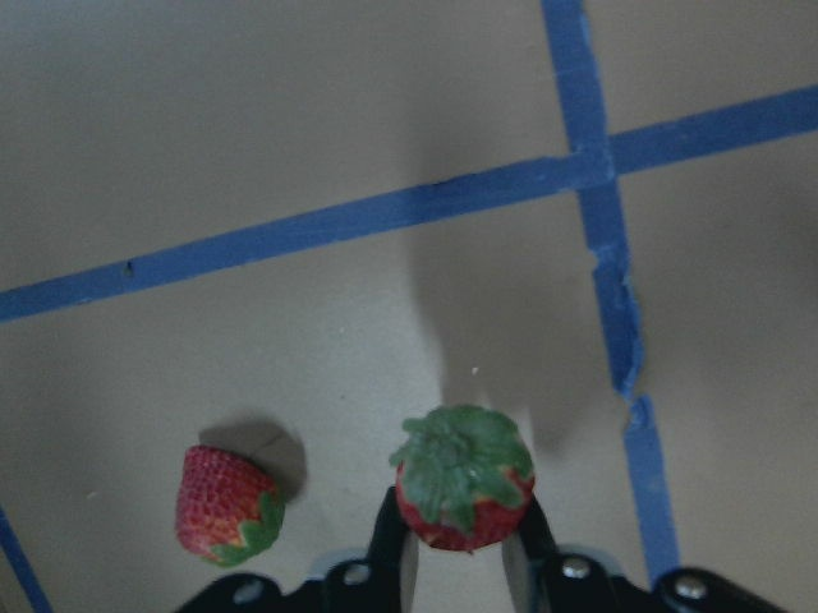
2 centimetres wide hole, the strawberry at (463, 480) pass or not
Answer in JSON.
=> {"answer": false}
Say the depth of the strawberry at (463, 480). Report lengths in cm. Answer in JSON.
=> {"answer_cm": 13.3}
